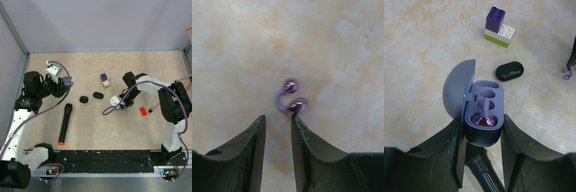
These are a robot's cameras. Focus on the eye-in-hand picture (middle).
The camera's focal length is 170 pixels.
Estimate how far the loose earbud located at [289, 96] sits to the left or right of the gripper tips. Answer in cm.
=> right by 1.0
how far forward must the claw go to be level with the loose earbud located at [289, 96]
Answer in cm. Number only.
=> 1.7
